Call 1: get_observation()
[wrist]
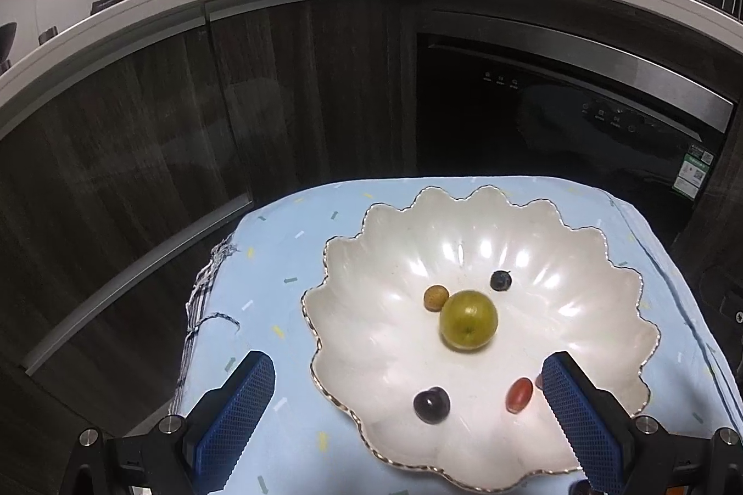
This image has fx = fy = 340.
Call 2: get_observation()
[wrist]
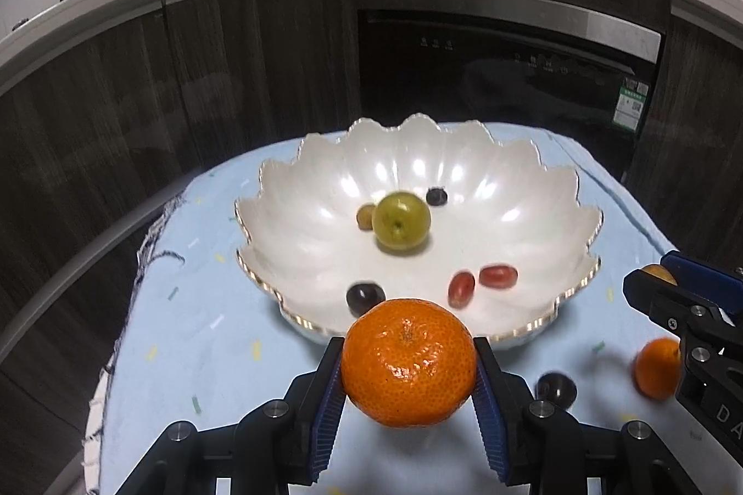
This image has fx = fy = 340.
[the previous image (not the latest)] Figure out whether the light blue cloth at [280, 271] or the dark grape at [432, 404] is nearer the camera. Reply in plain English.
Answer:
That's the dark grape.
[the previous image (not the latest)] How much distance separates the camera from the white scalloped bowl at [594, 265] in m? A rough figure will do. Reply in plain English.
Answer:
Close to 0.29 m.
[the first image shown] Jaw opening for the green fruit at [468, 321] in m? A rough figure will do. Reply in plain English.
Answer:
Roughly 0.05 m.
